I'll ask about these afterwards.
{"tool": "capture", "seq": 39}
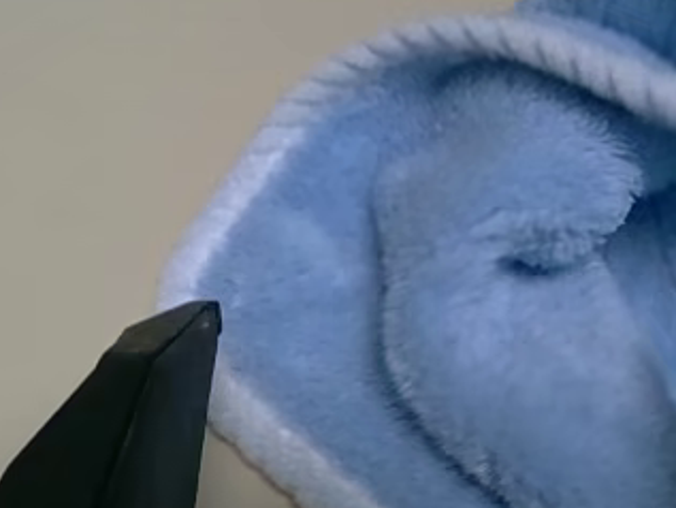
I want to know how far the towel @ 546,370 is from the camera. 12.2 centimetres.
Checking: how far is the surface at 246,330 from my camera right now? I'd estimate 13.6 centimetres.
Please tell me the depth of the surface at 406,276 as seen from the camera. It's roughly 12.7 centimetres from the lens.
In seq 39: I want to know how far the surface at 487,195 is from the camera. 12.2 centimetres.
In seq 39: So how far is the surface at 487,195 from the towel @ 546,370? It's about 2.7 centimetres.
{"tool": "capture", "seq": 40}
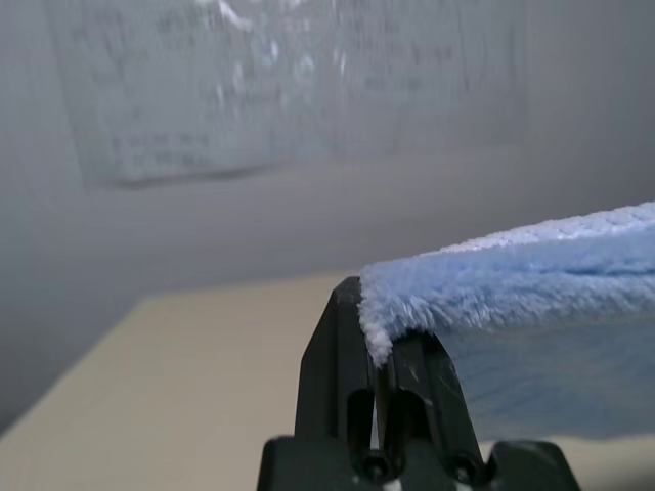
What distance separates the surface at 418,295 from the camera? Looks like 10.2 centimetres.
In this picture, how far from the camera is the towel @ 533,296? Estimated at 10.7 centimetres.
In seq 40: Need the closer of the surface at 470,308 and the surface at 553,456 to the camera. Closer: the surface at 553,456
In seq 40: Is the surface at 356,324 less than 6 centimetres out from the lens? nope
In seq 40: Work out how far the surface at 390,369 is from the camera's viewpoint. 8.4 centimetres or so.
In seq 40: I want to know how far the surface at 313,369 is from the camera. 8.4 centimetres or so.
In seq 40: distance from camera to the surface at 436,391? That's 7.9 centimetres.
